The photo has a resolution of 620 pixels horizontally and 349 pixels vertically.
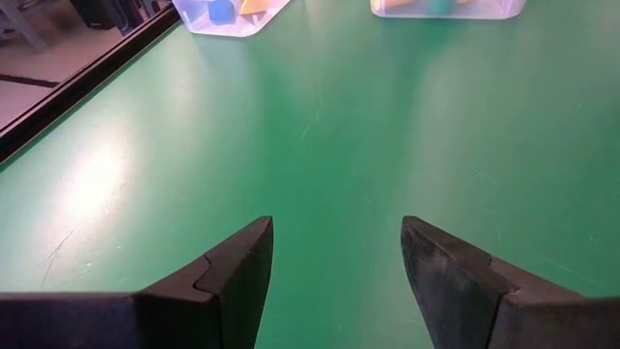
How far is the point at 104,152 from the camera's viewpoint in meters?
0.316

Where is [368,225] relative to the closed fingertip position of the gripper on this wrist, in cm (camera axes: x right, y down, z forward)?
(2.9, 1.4, 11.1)

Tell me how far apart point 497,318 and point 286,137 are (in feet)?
0.813

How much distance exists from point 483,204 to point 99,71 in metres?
0.480

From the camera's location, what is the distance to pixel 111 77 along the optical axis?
0.421m

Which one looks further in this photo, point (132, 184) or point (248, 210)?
point (132, 184)

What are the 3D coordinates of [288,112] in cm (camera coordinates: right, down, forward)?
(-2.4, -6.5, 31.4)

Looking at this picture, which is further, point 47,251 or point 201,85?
point 201,85

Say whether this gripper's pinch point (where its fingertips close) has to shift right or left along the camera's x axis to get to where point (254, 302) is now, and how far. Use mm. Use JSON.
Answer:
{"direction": "left", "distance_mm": 25}

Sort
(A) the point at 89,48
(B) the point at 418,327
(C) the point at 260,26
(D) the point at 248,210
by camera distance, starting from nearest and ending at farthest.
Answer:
(B) the point at 418,327 < (D) the point at 248,210 < (C) the point at 260,26 < (A) the point at 89,48

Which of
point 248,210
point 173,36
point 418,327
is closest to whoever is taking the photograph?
point 418,327

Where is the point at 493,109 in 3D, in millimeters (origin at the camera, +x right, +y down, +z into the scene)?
(161, -61, 277)

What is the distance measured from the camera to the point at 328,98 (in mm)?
320

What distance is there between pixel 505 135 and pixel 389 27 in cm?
21.8

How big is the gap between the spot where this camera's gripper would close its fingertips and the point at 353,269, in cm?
10.2

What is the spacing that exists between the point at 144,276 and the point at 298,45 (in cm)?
31.7

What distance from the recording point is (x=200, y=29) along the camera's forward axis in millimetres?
456

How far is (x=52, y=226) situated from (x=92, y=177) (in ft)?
0.175

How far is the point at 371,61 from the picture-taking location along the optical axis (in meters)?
0.352

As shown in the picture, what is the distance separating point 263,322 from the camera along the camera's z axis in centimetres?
18.9

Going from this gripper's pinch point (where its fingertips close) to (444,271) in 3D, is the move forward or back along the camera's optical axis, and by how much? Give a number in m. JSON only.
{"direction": "back", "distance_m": 0.031}

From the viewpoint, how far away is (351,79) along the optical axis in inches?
13.22

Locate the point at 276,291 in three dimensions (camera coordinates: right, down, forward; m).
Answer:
(-0.023, 0.072, 0.200)

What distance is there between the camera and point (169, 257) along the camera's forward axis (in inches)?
8.93

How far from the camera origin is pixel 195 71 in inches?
15.62

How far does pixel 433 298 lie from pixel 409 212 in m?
0.143

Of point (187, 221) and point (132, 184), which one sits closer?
point (187, 221)
